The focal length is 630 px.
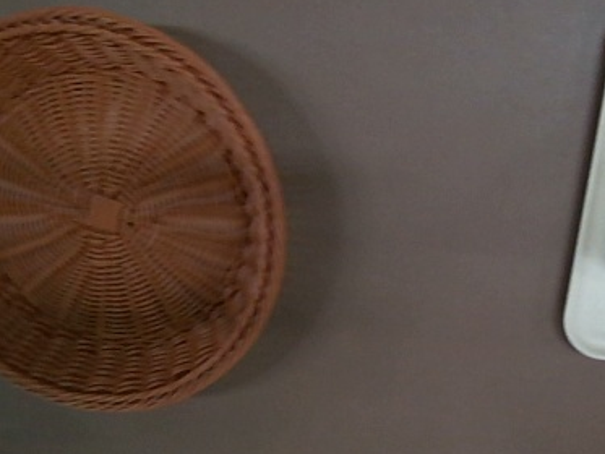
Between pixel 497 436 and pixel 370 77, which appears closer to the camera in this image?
pixel 370 77

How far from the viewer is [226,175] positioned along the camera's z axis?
1.583ft

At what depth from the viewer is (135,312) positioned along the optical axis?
1.714 ft

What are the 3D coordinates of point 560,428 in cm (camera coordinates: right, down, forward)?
(21.1, 16.6, 49.1)

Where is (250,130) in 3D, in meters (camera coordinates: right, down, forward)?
(-0.033, -0.064, 0.427)

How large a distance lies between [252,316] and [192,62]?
181 mm

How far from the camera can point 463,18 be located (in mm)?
441

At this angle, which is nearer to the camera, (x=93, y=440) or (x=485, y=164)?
(x=485, y=164)

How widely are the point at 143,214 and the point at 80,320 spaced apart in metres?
0.107

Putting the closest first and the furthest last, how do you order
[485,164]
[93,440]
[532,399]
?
[485,164] → [532,399] → [93,440]

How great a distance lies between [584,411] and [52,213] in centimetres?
45.4

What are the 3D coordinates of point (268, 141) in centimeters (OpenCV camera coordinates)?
(-2.5, -6.4, 48.5)

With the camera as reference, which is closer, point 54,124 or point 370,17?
point 370,17

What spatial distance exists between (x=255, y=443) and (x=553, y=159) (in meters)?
0.340

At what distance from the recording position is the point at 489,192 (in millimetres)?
463

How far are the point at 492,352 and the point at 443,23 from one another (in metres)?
0.255

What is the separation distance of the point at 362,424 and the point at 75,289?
25.9 cm

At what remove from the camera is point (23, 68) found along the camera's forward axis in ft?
1.570

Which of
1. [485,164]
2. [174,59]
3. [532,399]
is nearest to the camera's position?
[174,59]

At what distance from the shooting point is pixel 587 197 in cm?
44.8

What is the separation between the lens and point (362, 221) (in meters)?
0.485

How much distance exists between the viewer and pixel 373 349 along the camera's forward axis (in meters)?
0.505

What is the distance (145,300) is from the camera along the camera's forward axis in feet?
1.703
